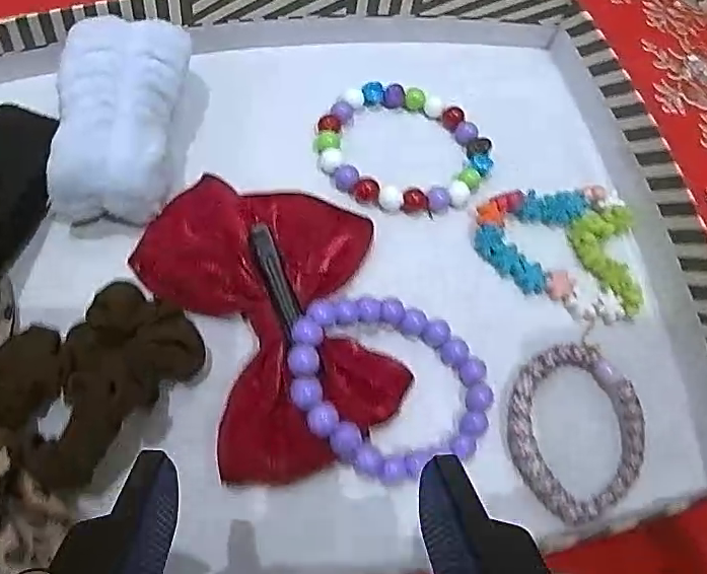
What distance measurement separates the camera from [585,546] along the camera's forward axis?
196 mm

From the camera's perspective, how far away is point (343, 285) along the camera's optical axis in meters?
0.22

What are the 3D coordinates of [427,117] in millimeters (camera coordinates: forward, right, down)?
(263, 33, -73)

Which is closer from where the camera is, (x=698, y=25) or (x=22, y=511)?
(x=22, y=511)

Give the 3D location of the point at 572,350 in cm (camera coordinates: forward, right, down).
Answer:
(21.8, 8.0, 2.2)

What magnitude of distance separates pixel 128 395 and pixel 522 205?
162mm

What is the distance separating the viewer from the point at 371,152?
25.0 cm

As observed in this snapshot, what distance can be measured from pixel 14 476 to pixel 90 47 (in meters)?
0.15

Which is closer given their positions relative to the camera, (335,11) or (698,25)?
(335,11)

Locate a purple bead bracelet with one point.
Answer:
[465, 369]

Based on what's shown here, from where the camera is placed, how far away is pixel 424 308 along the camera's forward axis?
22.3 cm

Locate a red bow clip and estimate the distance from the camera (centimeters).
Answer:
(273, 289), 19.7 centimeters

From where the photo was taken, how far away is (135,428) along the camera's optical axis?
0.19 m

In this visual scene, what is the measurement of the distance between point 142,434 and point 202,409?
21 millimetres

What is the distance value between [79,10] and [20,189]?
0.09 meters

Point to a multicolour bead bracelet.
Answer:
[355, 105]

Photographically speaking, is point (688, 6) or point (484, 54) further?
point (688, 6)

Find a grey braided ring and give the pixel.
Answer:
(624, 410)

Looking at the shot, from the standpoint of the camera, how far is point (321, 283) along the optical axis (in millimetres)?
212

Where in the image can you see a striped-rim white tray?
(648, 139)

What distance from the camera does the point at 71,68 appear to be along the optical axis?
0.20 m

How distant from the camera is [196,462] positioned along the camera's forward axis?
189 millimetres
